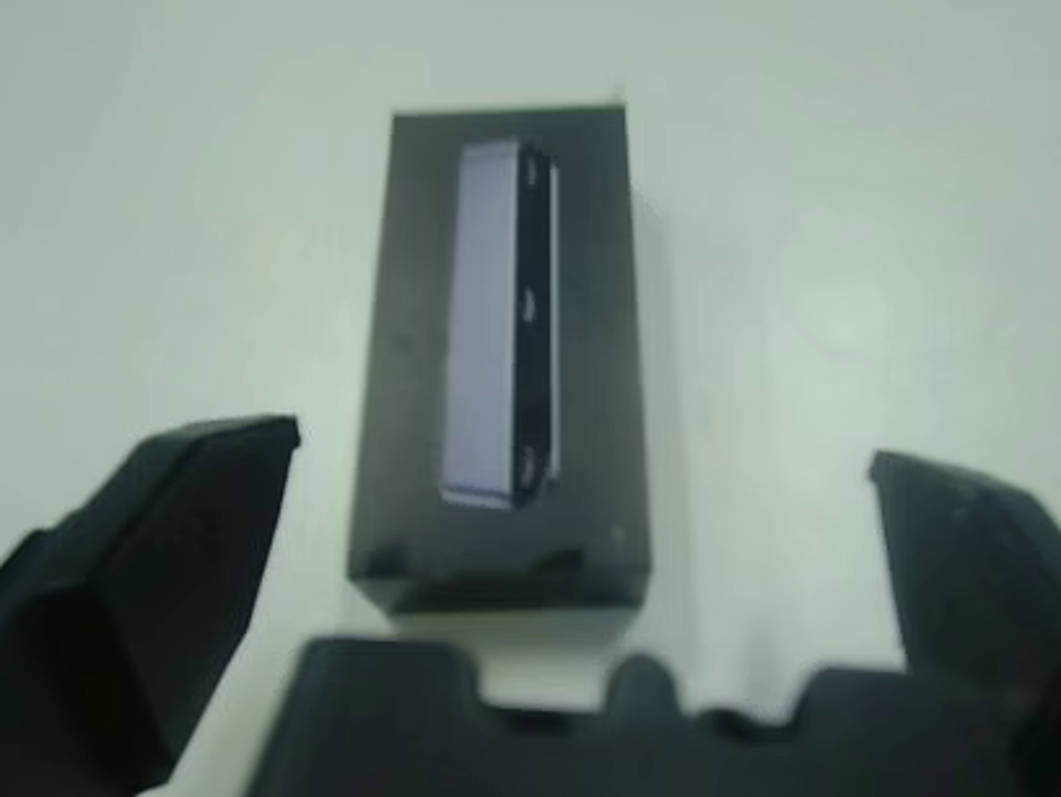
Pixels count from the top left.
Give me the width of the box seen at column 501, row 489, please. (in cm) 5.4 cm
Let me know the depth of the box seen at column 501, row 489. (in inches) 5.7 in
